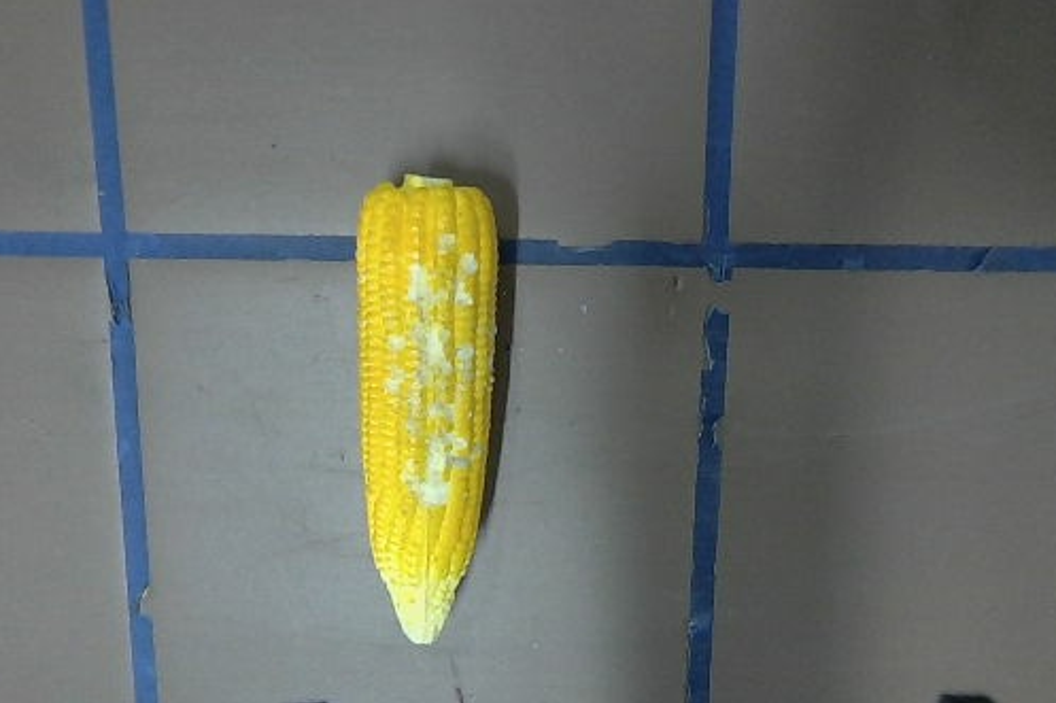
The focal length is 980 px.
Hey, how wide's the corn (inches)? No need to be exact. Around 2 inches across.
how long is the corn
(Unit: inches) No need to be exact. I'd guess 7 inches.
